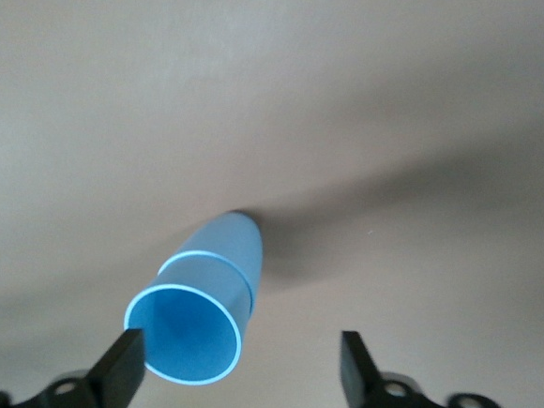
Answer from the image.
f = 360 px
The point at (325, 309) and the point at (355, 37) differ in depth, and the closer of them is the point at (355, 37).
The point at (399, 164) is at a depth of 31.7 cm.
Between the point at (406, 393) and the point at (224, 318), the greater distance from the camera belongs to the point at (224, 318).
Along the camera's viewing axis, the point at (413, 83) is 29.1 cm out.
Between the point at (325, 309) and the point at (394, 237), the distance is 10.9 cm.
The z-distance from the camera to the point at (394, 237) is 34.4 cm.
